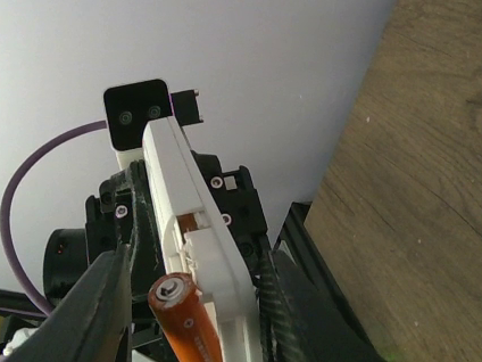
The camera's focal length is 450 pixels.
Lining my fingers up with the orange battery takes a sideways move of 0.8 cm to the left.
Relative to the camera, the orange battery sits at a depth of 9.5 cm.
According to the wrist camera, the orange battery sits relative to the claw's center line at 0.6 cm down.
